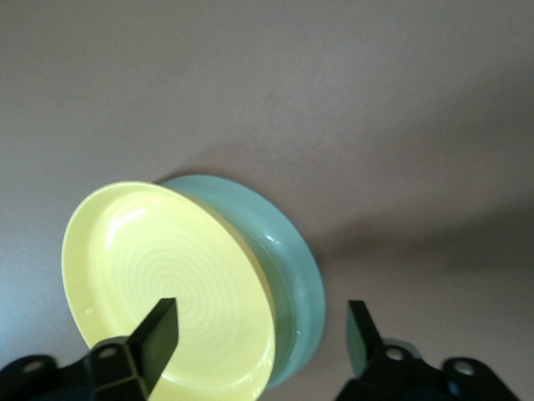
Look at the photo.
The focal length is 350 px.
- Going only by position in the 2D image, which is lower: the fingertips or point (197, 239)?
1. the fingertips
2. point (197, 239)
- 1
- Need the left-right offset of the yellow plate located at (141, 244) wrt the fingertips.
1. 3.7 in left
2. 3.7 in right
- 1
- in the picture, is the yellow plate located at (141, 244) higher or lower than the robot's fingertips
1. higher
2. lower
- 1
